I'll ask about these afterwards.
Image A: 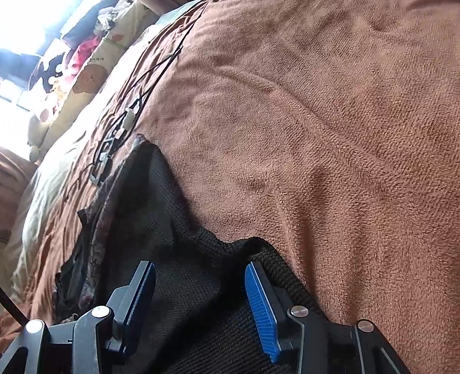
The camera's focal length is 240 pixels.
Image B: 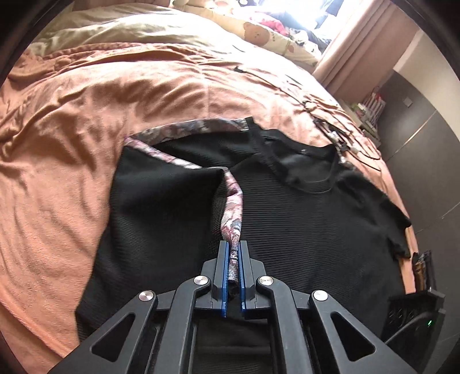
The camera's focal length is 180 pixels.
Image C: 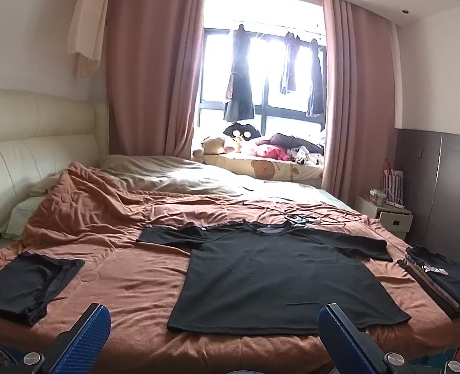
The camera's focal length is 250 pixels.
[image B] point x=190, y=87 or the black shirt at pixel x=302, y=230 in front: The black shirt at pixel x=302, y=230
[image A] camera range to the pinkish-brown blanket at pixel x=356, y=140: 132 mm
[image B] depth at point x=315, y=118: 395 mm
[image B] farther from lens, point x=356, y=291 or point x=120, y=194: Point x=356, y=291
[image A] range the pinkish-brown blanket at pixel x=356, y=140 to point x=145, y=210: 207 mm
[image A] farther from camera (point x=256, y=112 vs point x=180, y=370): Point x=256, y=112
